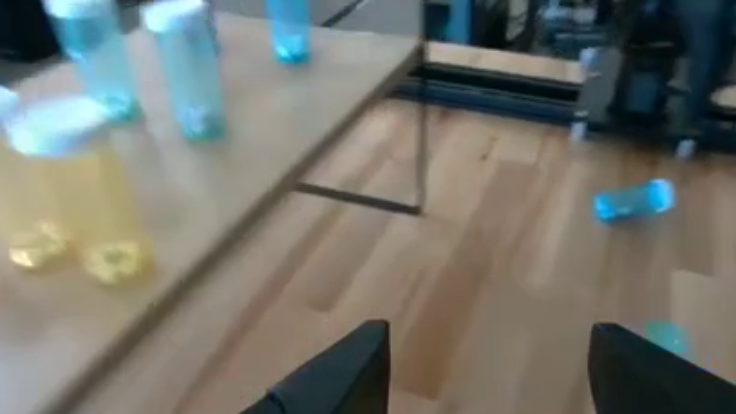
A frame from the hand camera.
From where the picture was taken, the point at (277, 223) is about 19.4 inches away.
The range from the camera to the point at (102, 349) is 7.7 inches.
Of the point at (259, 28) and the point at (116, 98), the one nearer the lens is the point at (116, 98).
The camera is separated from the point at (183, 159) by 11.5 inches.
The camera depth at the point at (293, 150) is 11.6 inches.
The distance separating the point at (277, 223) and the point at (478, 393) is roughly 9.0 inches.
